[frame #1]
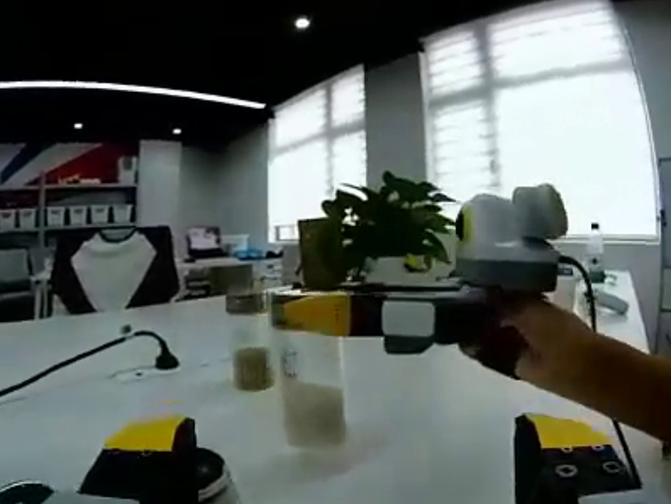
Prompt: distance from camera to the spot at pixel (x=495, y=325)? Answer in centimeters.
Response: 20.0

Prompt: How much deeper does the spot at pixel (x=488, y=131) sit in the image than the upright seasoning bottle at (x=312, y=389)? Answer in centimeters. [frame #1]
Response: 206.8

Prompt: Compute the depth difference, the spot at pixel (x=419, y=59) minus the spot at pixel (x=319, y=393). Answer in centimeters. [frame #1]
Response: 240.7

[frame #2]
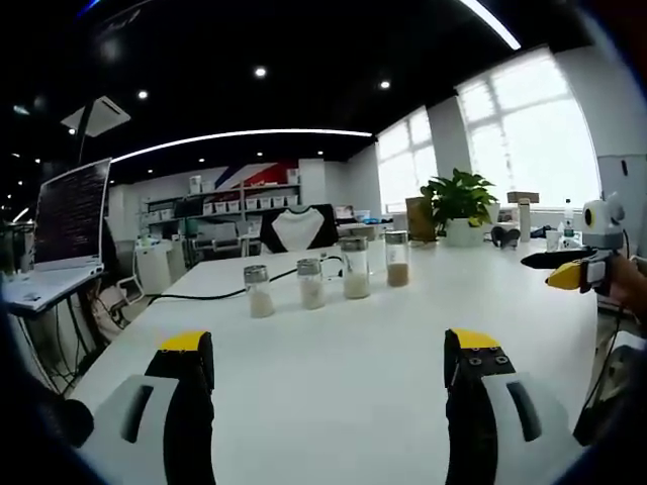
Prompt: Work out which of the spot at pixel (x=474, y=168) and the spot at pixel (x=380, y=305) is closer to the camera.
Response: spot at pixel (x=380, y=305)

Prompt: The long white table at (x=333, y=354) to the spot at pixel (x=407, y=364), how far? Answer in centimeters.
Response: 9.3

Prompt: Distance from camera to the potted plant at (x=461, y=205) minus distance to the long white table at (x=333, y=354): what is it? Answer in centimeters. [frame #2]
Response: 59.3

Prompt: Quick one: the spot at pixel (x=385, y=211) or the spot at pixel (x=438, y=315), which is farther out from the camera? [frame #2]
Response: spot at pixel (x=385, y=211)

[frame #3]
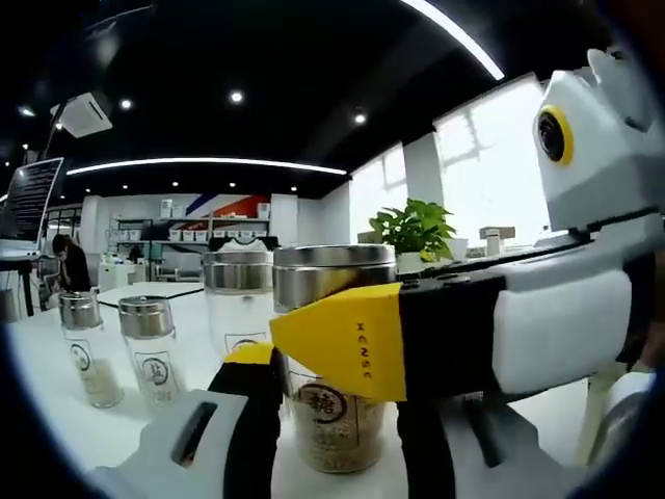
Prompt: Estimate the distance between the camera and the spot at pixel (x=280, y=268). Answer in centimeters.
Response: 8.0

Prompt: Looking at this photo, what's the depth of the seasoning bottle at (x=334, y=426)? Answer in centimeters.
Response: 7.3

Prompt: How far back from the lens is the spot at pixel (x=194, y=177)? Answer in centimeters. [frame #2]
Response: 423.4

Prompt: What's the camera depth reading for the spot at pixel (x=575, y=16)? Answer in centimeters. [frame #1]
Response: 165.8

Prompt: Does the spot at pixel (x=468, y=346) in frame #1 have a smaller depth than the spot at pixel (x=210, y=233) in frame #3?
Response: yes

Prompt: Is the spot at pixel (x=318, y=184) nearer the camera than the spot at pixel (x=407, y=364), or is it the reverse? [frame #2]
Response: spot at pixel (x=407, y=364)

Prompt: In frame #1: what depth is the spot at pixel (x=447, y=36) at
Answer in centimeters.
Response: 245.8

